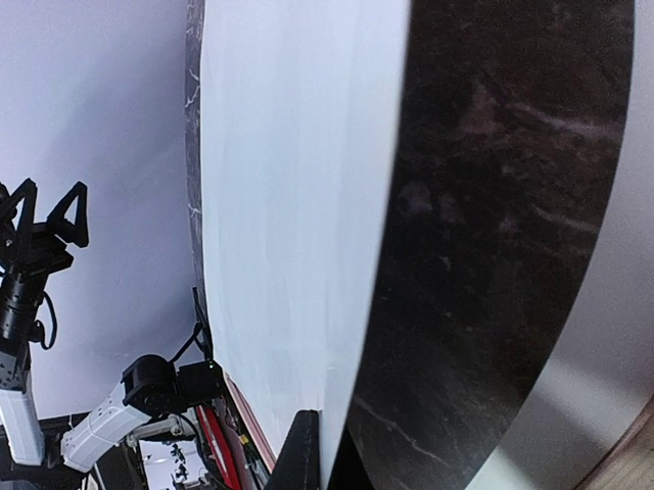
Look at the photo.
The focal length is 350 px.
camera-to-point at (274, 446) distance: 316 mm
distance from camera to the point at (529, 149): 70 mm
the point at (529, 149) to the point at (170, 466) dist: 4362 mm
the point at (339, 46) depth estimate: 126 mm
